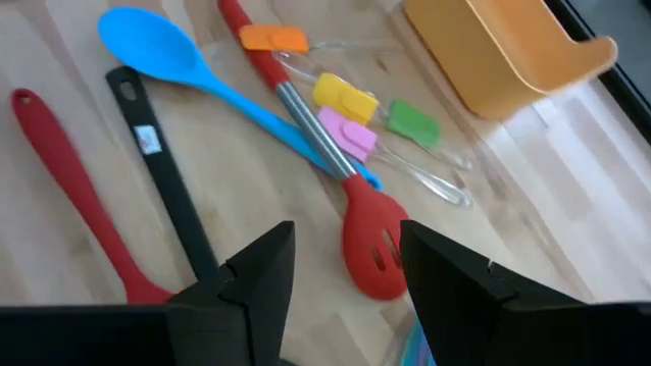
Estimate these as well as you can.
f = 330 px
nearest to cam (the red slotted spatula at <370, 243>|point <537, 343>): point <537, 343>
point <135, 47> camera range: 27 centimetres
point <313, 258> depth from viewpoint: 28 centimetres
